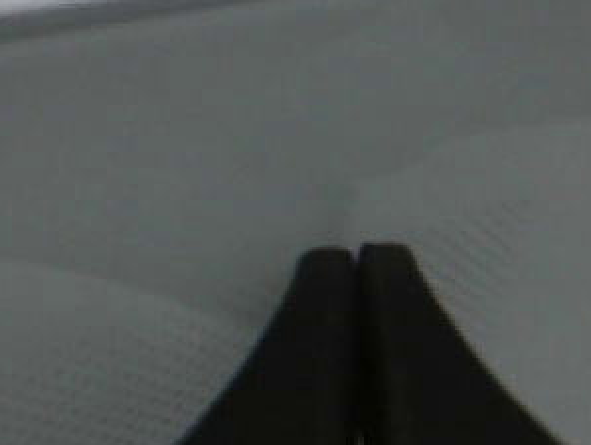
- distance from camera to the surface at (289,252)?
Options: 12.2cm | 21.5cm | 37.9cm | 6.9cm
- 12.2cm
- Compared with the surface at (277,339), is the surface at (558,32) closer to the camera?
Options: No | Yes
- No
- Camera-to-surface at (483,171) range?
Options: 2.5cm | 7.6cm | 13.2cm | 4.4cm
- 13.2cm
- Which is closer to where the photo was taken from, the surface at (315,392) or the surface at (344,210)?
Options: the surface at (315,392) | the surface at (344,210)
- the surface at (315,392)
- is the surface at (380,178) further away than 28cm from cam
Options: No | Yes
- No
